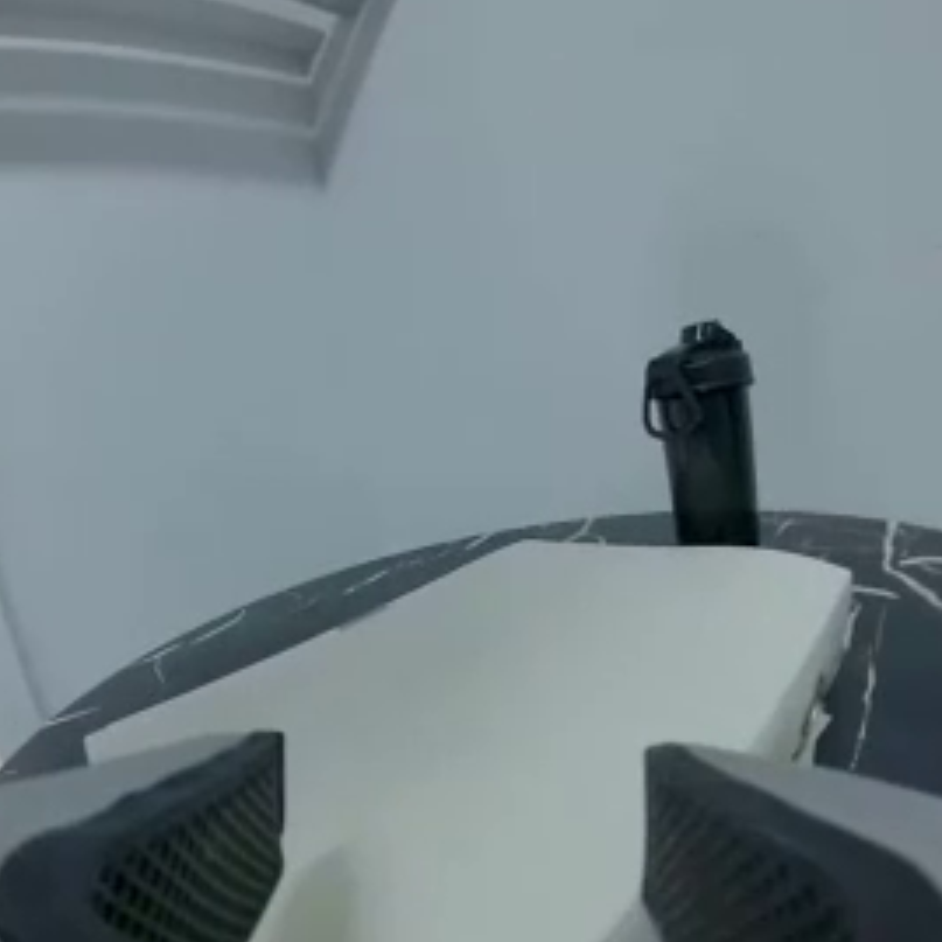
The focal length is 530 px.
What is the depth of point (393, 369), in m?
1.316
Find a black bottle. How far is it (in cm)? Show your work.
Position in the image: (709, 442)
Edges: (654, 437), (752, 432)
Apparent span = √((752 - 654)² + (437 - 432)²) = 98 px
Actual span ≈ 8.1 cm
Distance = focal length · actual span / apparent span = 530 · 8.1 / 98 = 43.8 cm
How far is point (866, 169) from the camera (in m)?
0.543
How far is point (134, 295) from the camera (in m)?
1.052
